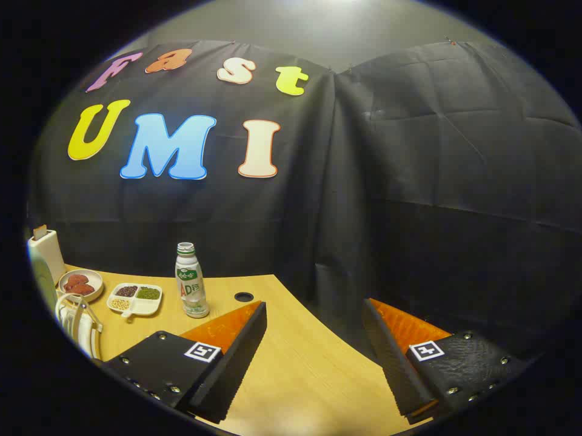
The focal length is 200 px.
* **viewer distance to pixel column 154, row 223:** 62.7 cm
* **pixel column 250, row 133 z distance from camera:** 82.1 cm
* **farther-by pixel column 314, row 212 vs pixel column 171, row 220:** 27.6 cm
* **pixel column 476, row 158 depth value:** 40.9 cm
